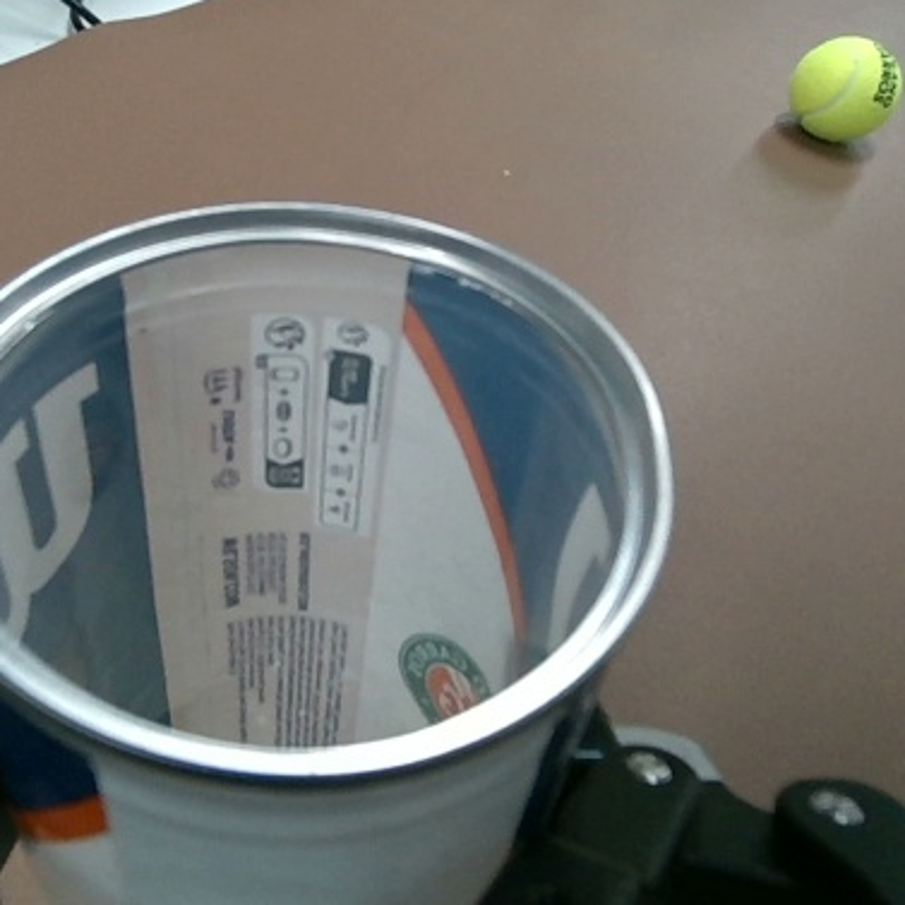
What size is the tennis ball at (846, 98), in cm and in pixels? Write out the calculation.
Physical size ≈ 6.8 cm
Endpoints: (846, 37), (846, 140)
Apparent size = 140 - 37 = 103 px
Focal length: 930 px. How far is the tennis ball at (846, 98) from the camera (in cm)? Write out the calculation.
Depth = focal length · physical size / apparent size = 930 · 6.8 / 103 = 61.4 cm
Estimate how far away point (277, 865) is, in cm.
9.2
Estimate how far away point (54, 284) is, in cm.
13.2
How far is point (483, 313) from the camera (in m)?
0.138
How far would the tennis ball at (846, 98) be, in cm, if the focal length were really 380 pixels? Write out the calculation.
Depth = focal length · physical size / apparent size = 380 · 6.8 / 103 = 25.1 cm
